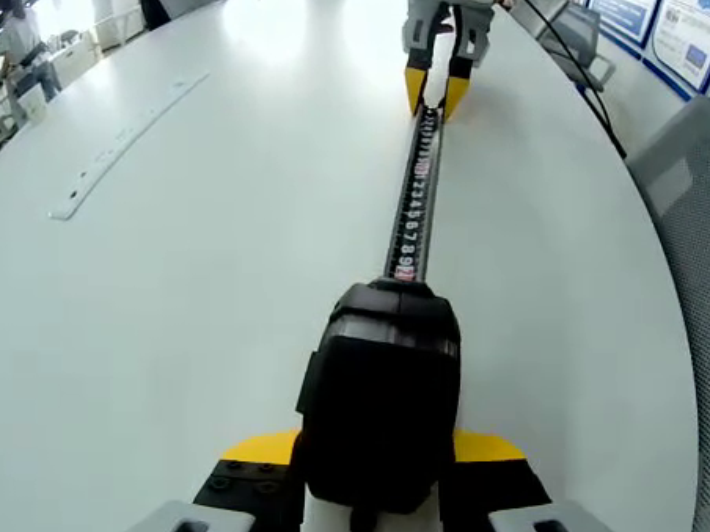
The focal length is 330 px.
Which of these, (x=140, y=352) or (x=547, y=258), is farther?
(x=547, y=258)

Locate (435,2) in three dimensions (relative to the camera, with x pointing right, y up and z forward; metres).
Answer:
(0.071, 0.257, 0.239)

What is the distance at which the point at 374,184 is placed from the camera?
9.82 inches

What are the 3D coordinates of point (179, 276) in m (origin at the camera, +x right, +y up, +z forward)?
(-0.118, -0.006, 0.201)

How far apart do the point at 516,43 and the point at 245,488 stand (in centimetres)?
85.3

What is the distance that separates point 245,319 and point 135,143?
0.283m

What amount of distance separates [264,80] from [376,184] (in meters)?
0.254

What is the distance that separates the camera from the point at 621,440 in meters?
0.134

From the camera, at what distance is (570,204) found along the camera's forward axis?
0.246m

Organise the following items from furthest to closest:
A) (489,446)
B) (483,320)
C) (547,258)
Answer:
(547,258) → (483,320) → (489,446)

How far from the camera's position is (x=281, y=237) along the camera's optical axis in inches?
8.60

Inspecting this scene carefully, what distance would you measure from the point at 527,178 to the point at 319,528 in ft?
0.993

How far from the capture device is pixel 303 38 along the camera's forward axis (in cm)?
48.8

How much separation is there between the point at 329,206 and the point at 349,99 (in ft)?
0.559

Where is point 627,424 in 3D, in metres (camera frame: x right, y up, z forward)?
(0.171, -0.100, 0.139)

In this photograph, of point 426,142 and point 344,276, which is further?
point 426,142

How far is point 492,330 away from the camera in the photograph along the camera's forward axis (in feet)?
0.593

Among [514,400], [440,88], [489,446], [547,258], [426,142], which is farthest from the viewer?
[440,88]

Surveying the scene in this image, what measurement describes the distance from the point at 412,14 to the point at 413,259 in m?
0.247

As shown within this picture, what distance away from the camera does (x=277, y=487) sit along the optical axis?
0.240ft

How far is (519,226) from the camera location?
0.228 meters

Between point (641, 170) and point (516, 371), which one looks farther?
point (641, 170)

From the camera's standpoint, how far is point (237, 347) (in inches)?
6.86
